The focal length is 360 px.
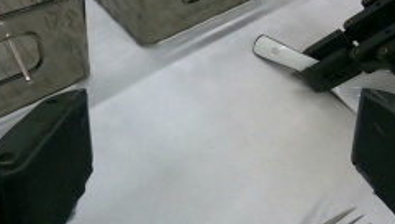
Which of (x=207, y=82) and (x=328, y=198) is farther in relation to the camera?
(x=207, y=82)

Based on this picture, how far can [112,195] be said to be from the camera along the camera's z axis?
0.21m

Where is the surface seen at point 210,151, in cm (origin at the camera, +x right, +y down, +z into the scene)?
(0.9, 2.5, 23.7)

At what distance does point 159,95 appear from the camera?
10.13 inches

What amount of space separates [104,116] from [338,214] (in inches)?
6.38

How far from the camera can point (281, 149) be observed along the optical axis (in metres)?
0.25

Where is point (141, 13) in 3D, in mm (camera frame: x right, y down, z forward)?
(-41, -72, 257)

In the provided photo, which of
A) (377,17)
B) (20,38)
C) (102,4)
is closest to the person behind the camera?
(20,38)

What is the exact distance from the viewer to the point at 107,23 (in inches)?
11.52

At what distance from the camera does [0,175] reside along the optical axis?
0.203 feet

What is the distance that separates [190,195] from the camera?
217 mm

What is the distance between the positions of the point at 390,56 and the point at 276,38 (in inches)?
4.31

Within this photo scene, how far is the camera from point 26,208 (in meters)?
0.07

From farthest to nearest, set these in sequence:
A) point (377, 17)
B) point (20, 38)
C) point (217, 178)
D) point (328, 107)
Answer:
point (328, 107) > point (377, 17) > point (217, 178) > point (20, 38)

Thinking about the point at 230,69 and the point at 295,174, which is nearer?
the point at 295,174

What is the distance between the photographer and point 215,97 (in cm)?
26.4

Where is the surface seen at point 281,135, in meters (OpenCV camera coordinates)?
(0.059, 0.016, 0.254)

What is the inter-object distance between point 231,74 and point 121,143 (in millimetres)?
103

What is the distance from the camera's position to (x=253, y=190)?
0.739 feet

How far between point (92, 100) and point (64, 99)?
16.2 centimetres

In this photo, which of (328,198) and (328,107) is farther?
(328,107)

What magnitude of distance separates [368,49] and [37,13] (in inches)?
8.11

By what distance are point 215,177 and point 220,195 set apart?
1.2 centimetres
